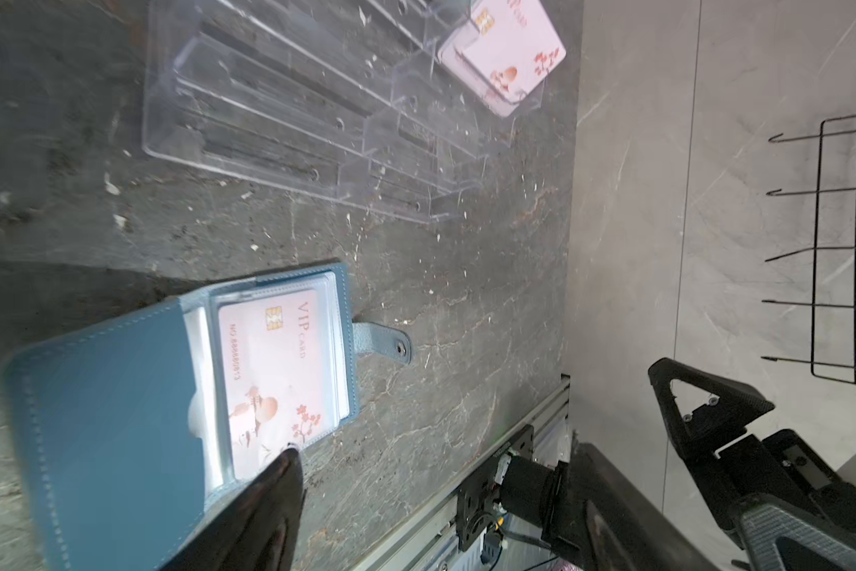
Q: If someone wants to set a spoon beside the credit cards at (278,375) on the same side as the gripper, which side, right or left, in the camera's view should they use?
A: right
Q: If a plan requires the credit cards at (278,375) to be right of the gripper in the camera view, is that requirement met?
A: no
